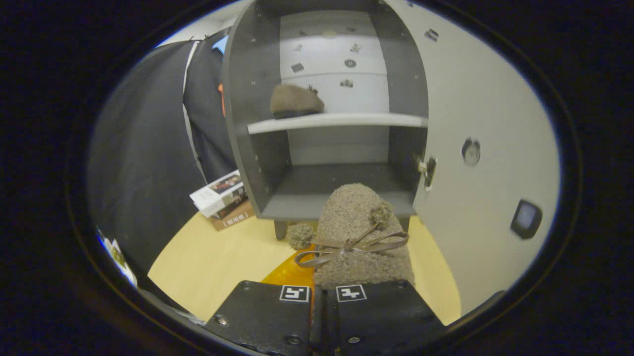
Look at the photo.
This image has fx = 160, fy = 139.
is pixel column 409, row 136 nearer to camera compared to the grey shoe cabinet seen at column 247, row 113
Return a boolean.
false
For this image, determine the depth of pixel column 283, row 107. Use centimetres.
I'd say 25.2 cm.
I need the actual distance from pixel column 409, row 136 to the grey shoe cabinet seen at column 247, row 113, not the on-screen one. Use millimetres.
Somewhere around 349 mm.
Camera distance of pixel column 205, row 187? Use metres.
Depth: 0.486 m.
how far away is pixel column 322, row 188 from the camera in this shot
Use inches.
Looks like 16.0 in.
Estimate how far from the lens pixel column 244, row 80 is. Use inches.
9.0 in.
